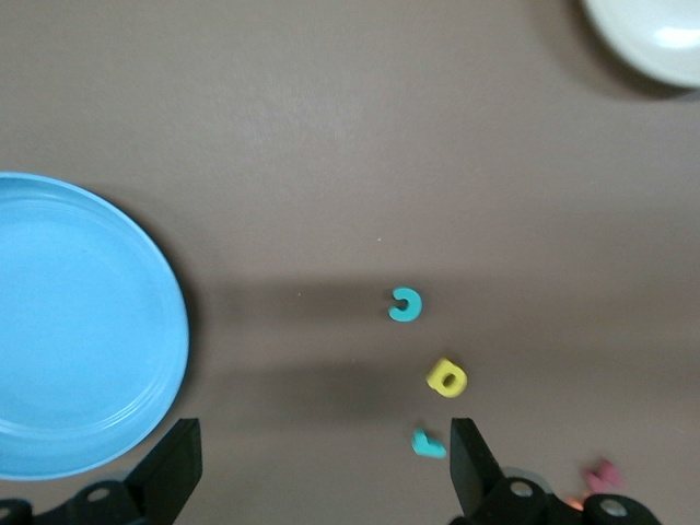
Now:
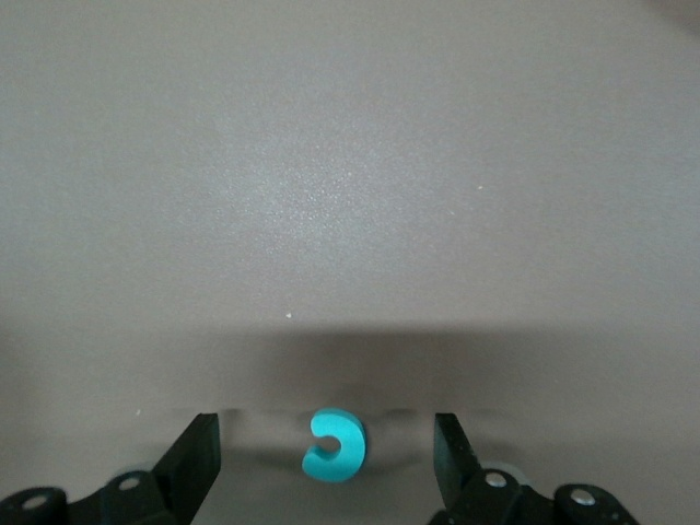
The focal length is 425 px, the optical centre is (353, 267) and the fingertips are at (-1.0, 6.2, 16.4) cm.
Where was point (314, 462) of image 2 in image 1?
[395, 312]
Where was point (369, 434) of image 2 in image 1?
[424, 298]
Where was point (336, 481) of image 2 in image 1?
[406, 321]
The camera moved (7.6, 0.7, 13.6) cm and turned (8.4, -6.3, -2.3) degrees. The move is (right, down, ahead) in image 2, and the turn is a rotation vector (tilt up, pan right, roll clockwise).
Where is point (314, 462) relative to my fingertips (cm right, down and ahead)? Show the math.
Same point in image 1: (395, 312)
Lens distortion: small
Without the rotation = (395, 312) rotated by (-8.4, 6.3, 2.3) degrees = (442, 381)
Shift in x = 442 − 314 = 128 px
Pixels from centre = 442 − 353 = 89 px
Depth = (focal length × move right − pixels from centre × move ahead) / shift = (425 × 7.6 − 89 × 13.6) / 128 = (3230 − 1210.4) / 128 = 2019.6 / 128 = 15.8 cm
Right of the camera = (x − centre x) × depth / focal length = (314 − 353) × 15.8 / 425 = -1.4 cm
Down from the camera = (y − centre y) × depth / focal length = (462 − 267) × 15.8 / 425 = 7.2 cm
Offset = (right, down, depth) − fingertips = (-1.4, 7.2, 15.8) − (-1.0, 6.2, 16.4) = (-0.4, 1.0, -0.6) cm
Between the fingers? maybe
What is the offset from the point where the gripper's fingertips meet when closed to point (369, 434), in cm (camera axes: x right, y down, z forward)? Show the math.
Same point in image 1: (424, 298)
Lens distortion: small
Without the rotation = (424, 298) rotated by (-8.4, 6.3, 2.3) degrees = (473, 367)
Shift in x = 473 − 369 = 104 px
Pixels from centre = 473 − 353 = 120 px
Depth = (focal length × move right − pixels from centre × move ahead) / shift = (425 × 7.6 − 120 × 13.6) / 104 = (3230 − 1632) / 104 = 1598 / 104 = 15.4 cm
Right of the camera = (x − centre x) × depth / focal length = (369 − 353) × 15.4 / 425 = 0.6 cm
Down from the camera = (y − centre y) × depth / focal length = (434 − 267) × 15.4 / 425 = 6.1 cm
Offset = (right, down, depth) − fingertips = (0.6, 6.1, 15.4) − (-1.0, 6.2, 16.4) = (1.6, -0.1, -1.0) cm
Between the fingers? yes
